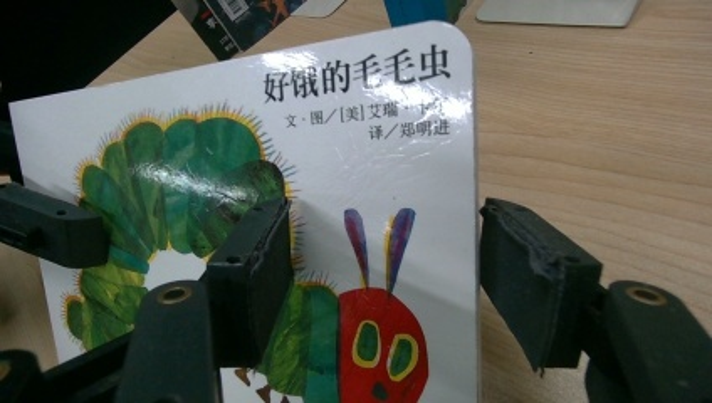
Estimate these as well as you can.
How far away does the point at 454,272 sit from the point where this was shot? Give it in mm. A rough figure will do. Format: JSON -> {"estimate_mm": 81}
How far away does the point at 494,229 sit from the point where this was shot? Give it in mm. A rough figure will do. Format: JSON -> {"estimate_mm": 82}
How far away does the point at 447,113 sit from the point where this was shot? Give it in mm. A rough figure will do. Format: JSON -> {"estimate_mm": 80}
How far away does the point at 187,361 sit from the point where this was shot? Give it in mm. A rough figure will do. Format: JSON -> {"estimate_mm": 48}
